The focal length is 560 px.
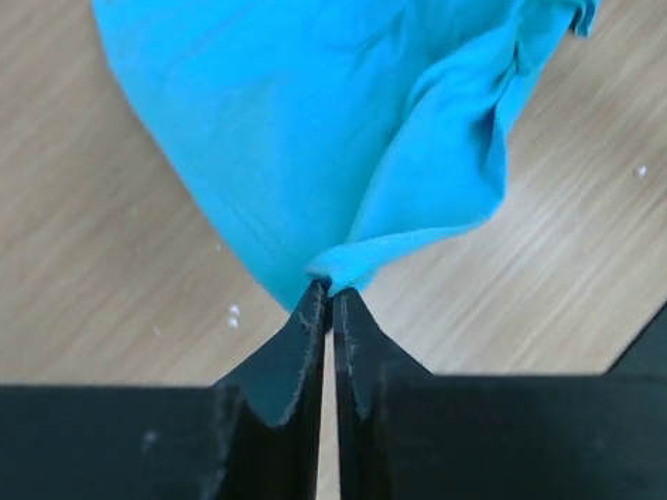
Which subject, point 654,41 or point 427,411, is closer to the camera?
point 427,411

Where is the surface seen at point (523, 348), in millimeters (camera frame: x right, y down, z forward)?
(162, 84, 473)

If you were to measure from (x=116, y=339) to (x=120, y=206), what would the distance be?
105 mm

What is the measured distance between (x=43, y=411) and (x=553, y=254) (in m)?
0.490

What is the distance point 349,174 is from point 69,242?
227 mm

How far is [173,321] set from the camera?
0.446 meters

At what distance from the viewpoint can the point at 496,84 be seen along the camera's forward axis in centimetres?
44.0

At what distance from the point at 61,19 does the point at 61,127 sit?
0.295 feet

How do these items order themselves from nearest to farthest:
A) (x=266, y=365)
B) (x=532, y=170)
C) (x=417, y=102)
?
(x=266, y=365) → (x=417, y=102) → (x=532, y=170)

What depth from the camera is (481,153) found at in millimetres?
447

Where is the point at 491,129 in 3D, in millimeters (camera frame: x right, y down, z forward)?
(129, -99, 446)

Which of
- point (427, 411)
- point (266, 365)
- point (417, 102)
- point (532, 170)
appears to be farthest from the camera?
point (532, 170)

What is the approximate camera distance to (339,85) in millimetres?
441

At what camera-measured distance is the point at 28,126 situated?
17.25 inches

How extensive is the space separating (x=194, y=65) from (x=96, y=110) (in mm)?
87

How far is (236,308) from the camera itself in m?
0.451

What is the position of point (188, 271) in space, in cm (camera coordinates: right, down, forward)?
(-11.6, 1.7, 44.8)

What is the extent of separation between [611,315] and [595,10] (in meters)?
0.267

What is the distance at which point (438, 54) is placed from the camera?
43.3 centimetres

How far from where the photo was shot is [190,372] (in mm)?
446

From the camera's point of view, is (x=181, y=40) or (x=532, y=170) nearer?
(x=181, y=40)

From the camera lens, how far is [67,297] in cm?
43.8

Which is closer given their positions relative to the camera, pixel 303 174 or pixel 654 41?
pixel 303 174
